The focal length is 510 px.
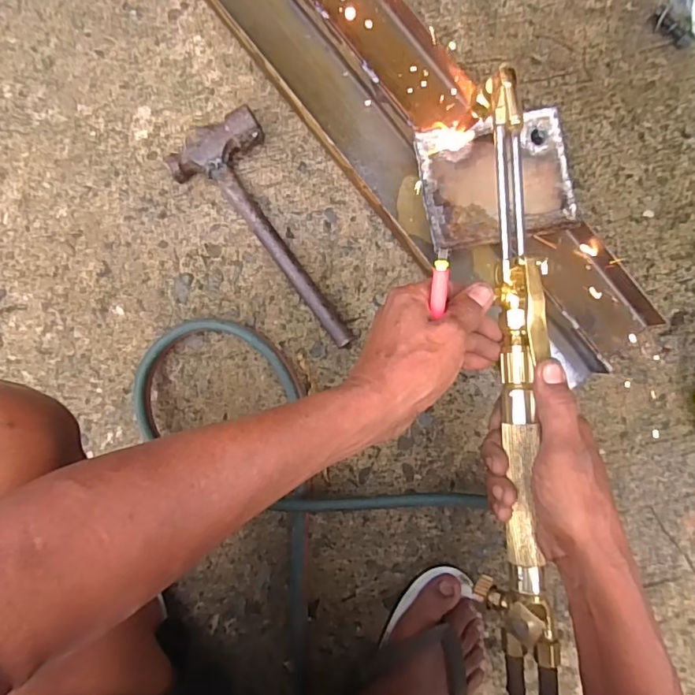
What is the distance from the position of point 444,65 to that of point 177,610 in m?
0.63

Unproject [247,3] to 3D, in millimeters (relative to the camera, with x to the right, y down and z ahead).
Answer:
(-105, -363, 540)

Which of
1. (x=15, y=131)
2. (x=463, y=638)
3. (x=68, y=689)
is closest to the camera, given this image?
(x=68, y=689)

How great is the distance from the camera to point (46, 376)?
1.865 ft

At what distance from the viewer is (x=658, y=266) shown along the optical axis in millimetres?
551

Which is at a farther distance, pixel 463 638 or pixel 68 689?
pixel 463 638

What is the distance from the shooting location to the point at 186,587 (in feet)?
1.79

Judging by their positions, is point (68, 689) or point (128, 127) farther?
point (128, 127)

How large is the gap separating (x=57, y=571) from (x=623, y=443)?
539 mm

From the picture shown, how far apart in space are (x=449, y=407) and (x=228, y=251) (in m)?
0.29

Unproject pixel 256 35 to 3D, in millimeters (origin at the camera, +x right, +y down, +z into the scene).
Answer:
(-97, -332, 544)

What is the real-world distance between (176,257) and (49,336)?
170mm

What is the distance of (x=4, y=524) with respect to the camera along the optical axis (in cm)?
20.9

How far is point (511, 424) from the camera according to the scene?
15.17 inches

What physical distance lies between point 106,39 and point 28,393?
451mm

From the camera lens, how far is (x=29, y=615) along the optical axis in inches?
7.99

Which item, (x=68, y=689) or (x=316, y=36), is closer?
(x=68, y=689)

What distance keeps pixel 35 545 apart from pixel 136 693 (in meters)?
0.17

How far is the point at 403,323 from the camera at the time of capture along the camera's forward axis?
0.34 meters

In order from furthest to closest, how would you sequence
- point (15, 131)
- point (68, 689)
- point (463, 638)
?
point (15, 131), point (463, 638), point (68, 689)

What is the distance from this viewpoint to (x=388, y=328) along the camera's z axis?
34.3 centimetres

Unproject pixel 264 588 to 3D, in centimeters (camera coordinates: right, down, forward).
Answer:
(-8.8, 25.5, 54.3)

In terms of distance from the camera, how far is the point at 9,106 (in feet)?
1.86
